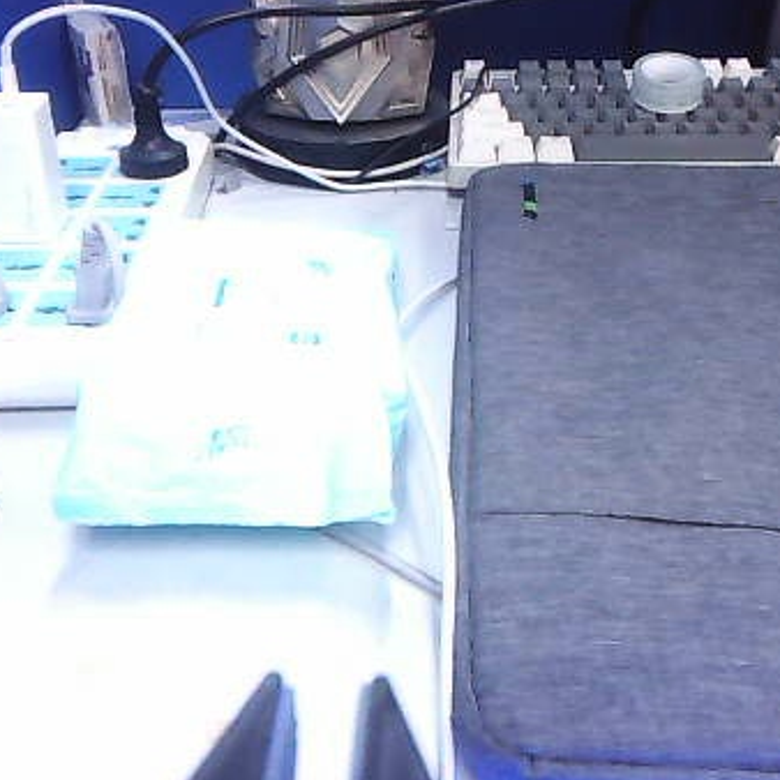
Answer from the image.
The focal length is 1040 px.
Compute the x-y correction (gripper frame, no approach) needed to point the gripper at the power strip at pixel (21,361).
left 16.2cm, down 16.5cm

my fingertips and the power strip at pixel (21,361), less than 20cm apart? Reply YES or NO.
NO

